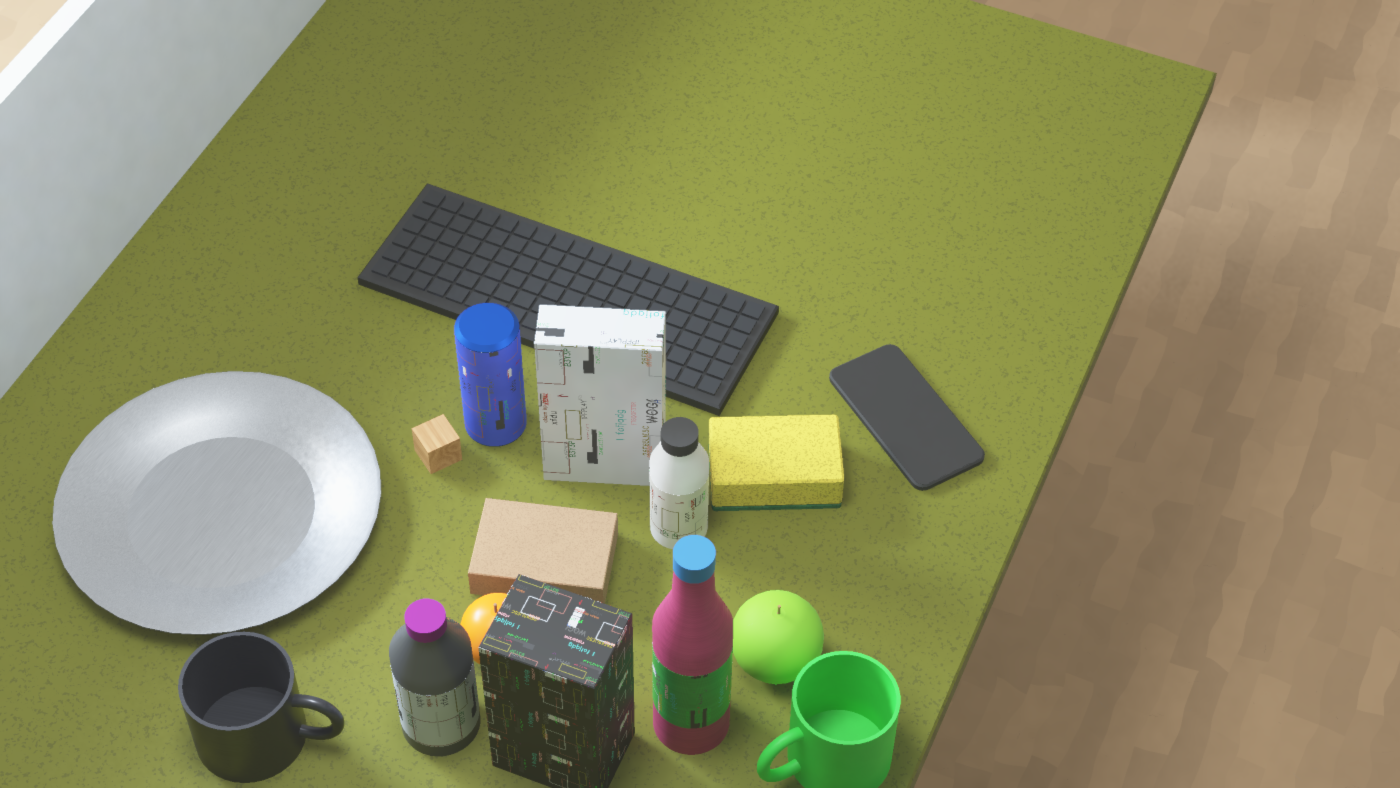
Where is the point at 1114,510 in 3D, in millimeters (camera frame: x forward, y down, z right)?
(2663, 138, 489)

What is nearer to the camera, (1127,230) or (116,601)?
(116,601)

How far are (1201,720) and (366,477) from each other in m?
1.067

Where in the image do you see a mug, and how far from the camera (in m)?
(842, 713), 1.765 m

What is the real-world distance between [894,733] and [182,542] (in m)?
0.611

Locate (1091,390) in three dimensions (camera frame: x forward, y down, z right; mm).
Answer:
(2777, -4, 482)

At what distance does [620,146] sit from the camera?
215.8 cm

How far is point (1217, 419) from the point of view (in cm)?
275.1

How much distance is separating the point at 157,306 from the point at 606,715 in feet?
2.120

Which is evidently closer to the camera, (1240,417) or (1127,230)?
(1127,230)

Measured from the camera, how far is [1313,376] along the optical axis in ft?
9.171

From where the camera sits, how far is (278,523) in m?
1.872

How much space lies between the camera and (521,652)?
160.0 cm

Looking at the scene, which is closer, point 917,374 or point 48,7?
point 917,374

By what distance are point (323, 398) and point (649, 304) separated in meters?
0.301

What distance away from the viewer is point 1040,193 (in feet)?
6.974

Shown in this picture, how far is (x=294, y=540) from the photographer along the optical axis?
6.107ft

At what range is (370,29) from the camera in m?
2.256
